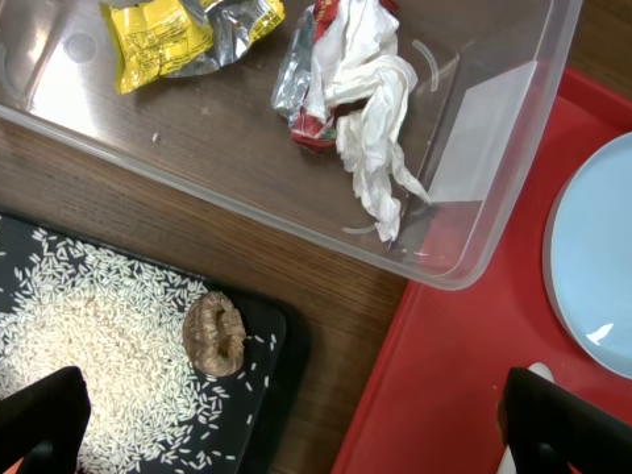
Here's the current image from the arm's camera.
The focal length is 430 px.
Comparing the surface at x=549, y=249 and the surface at x=153, y=254, the smaller distance from the camera belongs to the surface at x=153, y=254.
As the crow flies, the surface at x=478, y=124 to the surface at x=549, y=249 is 119 mm.
The range from the camera to the surface at x=344, y=356 is 297 mm.
Along the camera's viewing axis, the surface at x=159, y=244 is 272 mm out.
